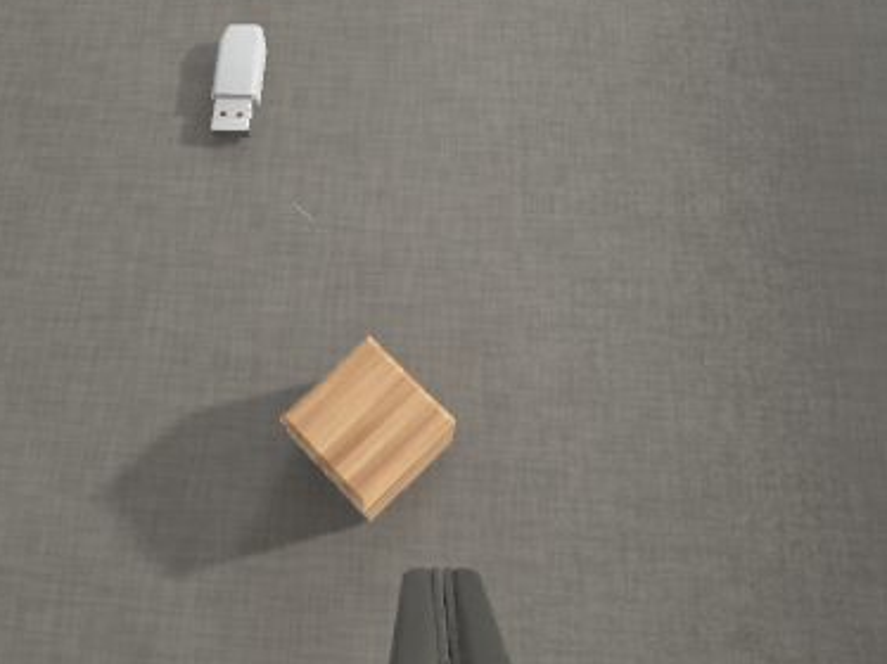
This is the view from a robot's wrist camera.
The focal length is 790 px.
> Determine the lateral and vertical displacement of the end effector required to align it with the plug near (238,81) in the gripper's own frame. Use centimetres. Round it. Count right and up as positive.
-6, 6
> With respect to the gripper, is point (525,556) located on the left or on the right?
right
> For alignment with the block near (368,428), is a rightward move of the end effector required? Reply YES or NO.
NO
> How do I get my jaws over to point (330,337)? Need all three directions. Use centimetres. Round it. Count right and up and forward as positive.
-3, 0, 9
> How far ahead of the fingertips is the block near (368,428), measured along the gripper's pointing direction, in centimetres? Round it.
5
